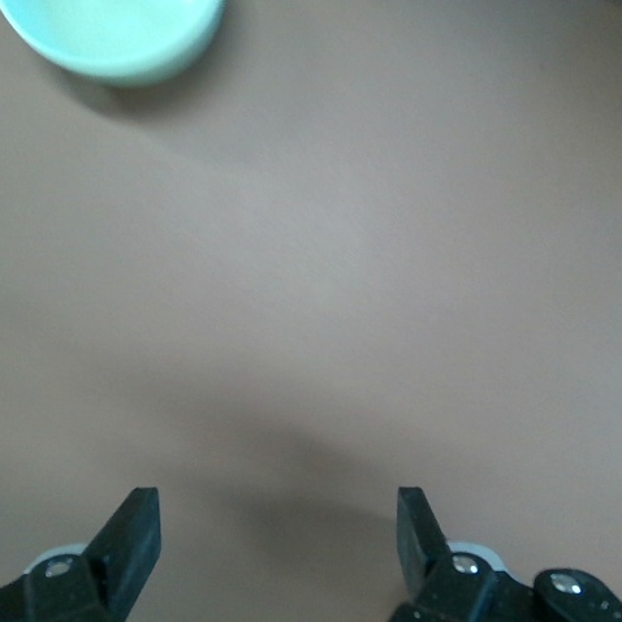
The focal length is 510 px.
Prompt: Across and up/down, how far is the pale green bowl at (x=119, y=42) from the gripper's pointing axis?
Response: Move 11.5 cm left and 22.6 cm up.

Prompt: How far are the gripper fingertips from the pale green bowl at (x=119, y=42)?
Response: 31.2 cm in a straight line.

